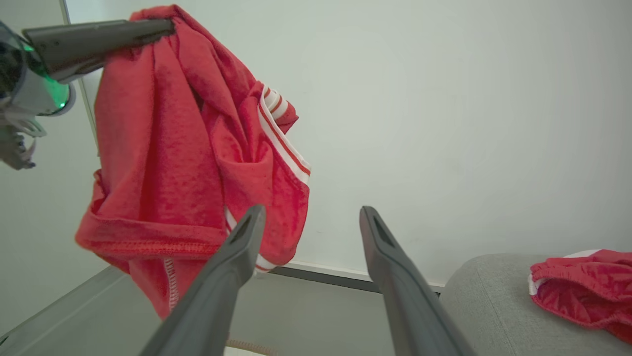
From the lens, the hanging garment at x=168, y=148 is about 15.2 cm away.
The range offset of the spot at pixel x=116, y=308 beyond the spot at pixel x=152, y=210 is 61.0 cm.
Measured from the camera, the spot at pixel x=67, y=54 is 12.4 cm away.
